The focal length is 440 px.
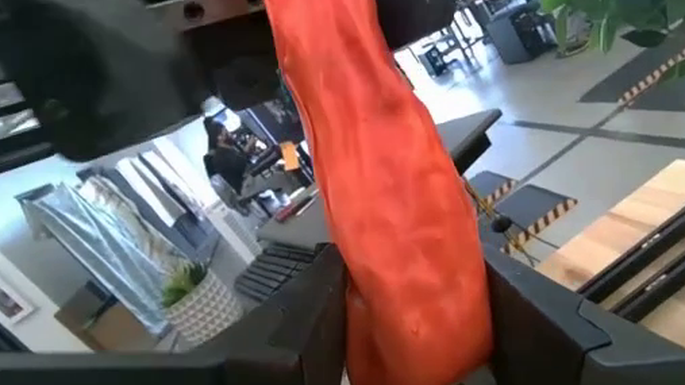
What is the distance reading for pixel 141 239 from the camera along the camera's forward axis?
5.031 meters

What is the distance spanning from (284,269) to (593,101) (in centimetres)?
282.7

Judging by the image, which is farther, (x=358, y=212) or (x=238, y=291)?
(x=238, y=291)

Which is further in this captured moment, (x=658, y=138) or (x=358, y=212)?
(x=658, y=138)

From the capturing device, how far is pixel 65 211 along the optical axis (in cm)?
481.4

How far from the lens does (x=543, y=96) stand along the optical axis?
3574 mm

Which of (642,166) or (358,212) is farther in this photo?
(642,166)

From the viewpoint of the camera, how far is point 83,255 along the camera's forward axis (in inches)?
187.81

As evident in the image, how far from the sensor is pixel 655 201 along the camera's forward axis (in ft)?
1.913

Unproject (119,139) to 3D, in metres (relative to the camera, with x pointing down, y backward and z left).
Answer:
(-0.014, -0.118, 0.058)

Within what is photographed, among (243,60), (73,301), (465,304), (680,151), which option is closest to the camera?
(465,304)

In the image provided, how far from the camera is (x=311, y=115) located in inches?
3.72

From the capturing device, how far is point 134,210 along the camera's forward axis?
5085mm

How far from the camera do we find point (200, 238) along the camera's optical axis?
193.68 inches

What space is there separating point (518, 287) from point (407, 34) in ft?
0.219

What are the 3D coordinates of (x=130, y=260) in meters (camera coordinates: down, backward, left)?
(0.730, -4.911, 2.287)

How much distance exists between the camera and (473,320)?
8.6 centimetres

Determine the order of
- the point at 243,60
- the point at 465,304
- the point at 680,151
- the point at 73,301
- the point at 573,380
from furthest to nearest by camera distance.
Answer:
the point at 73,301
the point at 680,151
the point at 243,60
the point at 465,304
the point at 573,380

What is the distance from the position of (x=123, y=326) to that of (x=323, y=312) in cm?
533.1

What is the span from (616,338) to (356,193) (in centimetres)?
5.1

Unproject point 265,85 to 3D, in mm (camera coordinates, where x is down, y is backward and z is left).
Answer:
(-42, -173, 30)

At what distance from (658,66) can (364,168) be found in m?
3.500

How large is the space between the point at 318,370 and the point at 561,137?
122.48 inches
